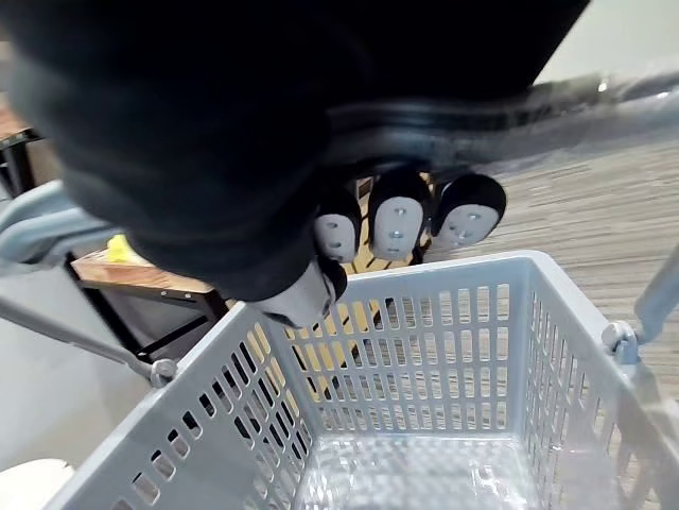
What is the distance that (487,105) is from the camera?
0.064 meters

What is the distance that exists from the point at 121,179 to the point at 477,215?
0.078m

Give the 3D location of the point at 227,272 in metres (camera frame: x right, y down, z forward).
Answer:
(-0.022, 0.001, 0.069)

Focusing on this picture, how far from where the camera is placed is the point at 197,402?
0.225 metres

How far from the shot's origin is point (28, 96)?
4.3cm

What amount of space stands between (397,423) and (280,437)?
0.123 m

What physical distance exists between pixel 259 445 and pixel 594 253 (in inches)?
45.91

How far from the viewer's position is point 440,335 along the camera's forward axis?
0.956 ft

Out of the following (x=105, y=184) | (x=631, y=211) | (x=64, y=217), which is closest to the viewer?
(x=105, y=184)

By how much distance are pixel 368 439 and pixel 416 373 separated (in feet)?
0.322

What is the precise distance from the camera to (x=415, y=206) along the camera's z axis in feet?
0.261

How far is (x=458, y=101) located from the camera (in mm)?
64

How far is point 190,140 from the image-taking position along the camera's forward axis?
4.9 cm

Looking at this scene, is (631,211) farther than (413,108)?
Yes

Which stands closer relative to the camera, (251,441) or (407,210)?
(407,210)

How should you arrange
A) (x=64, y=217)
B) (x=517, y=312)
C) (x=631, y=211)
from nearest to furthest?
(x=64, y=217), (x=517, y=312), (x=631, y=211)

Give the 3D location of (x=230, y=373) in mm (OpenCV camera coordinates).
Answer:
(-80, 85, 255)

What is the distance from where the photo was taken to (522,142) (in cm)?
6.5

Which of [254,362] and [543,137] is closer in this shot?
[543,137]

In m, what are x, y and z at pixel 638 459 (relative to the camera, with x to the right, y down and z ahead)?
(0.105, 0.065, 0.106)

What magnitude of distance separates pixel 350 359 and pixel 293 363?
6.0cm

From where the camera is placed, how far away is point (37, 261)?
0.091 metres

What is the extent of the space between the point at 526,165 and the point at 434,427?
1.076ft
